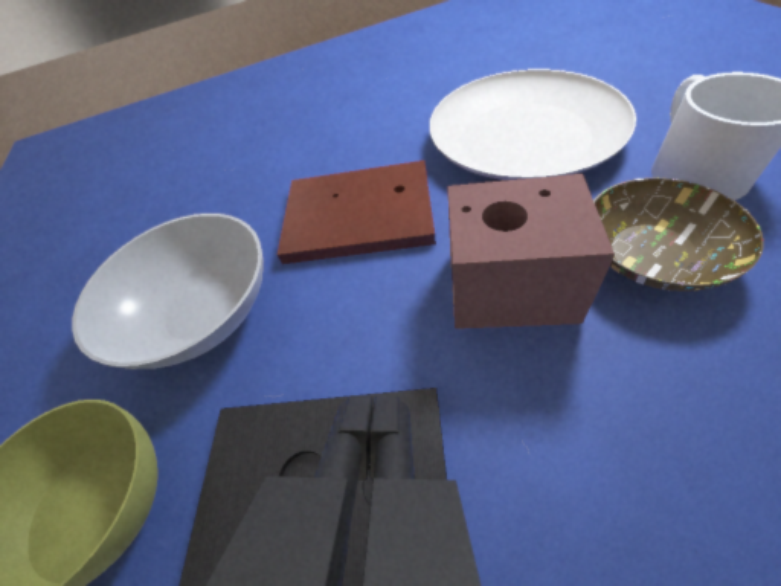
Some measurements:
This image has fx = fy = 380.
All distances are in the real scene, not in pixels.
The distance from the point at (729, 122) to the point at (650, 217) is 8.4 cm.
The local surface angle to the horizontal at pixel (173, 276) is 36°.
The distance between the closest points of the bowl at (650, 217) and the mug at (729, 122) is 2.1 cm.
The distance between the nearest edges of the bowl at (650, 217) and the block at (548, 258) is 1.3 cm.
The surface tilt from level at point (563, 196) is 0°.
